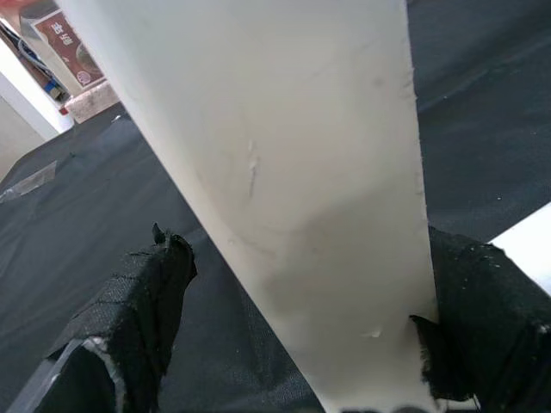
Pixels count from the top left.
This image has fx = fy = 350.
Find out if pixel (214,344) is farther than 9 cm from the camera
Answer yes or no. Yes
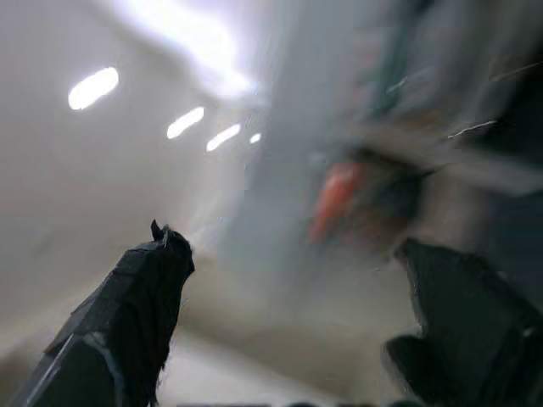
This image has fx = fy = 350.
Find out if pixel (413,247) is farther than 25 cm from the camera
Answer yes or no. No
